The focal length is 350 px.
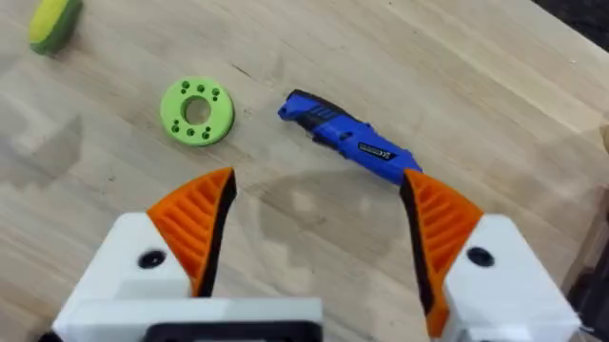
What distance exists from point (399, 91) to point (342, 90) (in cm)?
8.0

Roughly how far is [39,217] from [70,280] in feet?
0.29

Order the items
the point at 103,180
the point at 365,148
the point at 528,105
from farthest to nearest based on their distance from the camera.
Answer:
the point at 528,105 > the point at 103,180 > the point at 365,148

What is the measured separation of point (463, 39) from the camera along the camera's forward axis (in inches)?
19.17

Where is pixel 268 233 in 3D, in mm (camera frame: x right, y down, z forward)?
(-53, 90, 463)

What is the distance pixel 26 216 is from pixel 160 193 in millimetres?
165

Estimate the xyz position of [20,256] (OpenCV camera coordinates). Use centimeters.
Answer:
(-36.0, 11.4, 43.4)

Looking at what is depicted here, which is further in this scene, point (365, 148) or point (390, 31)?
point (390, 31)

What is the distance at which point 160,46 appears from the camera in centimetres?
44.8

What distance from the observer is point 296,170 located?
0.47 metres

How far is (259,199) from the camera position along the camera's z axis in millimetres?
462

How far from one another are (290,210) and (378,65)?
0.23 meters

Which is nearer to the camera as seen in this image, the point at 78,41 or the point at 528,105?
the point at 78,41

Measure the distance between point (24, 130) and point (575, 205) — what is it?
29.65 inches

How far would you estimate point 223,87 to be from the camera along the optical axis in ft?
1.50

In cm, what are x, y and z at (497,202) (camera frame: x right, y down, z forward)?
(26.8, 5.2, 49.4)

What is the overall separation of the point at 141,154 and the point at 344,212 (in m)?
0.28

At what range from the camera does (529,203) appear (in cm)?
49.8

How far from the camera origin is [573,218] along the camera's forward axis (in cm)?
50.5

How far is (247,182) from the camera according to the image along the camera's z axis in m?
0.46

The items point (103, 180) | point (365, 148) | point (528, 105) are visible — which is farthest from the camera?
point (528, 105)

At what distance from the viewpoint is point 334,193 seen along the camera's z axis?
47.2 centimetres
